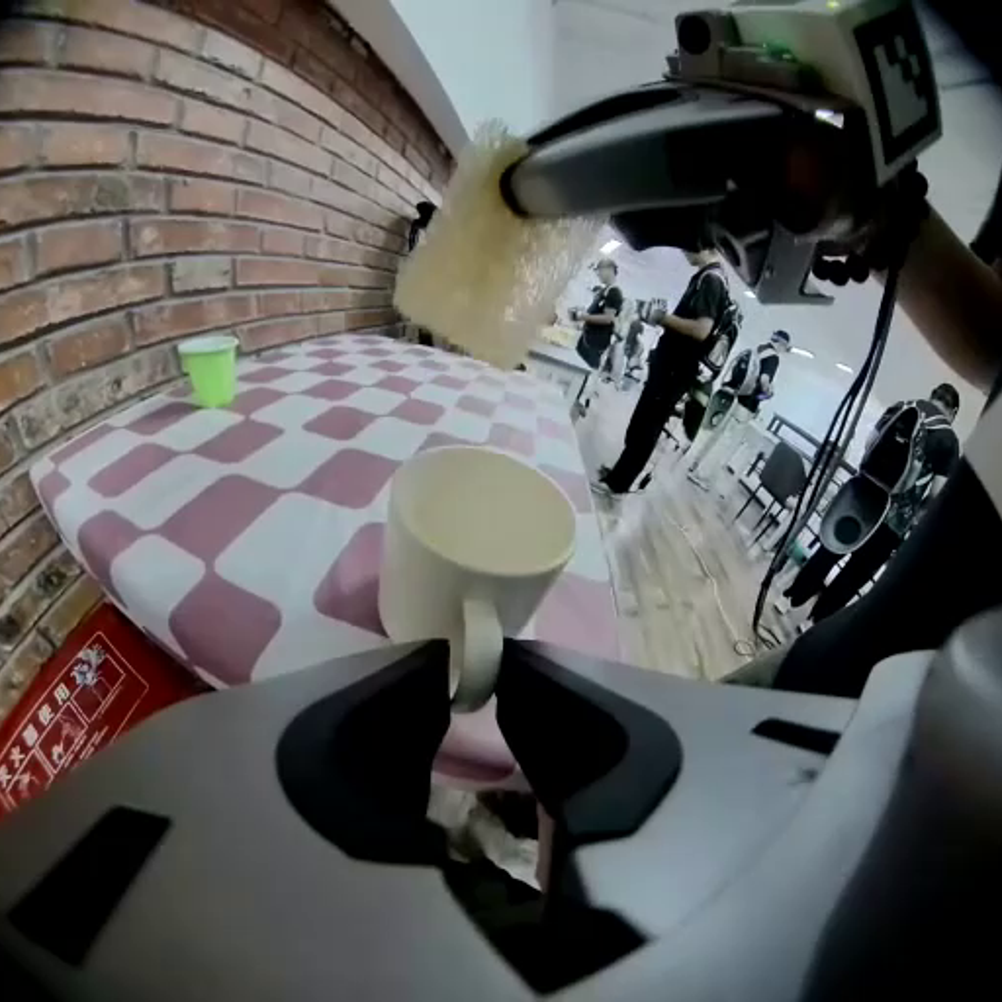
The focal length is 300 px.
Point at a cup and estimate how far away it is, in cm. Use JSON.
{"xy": [484, 590], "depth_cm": 12.1}
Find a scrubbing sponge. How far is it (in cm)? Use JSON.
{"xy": [488, 273], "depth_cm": 11.0}
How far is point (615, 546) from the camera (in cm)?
156.1
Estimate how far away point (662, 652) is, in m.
1.058
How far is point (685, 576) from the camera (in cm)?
149.2
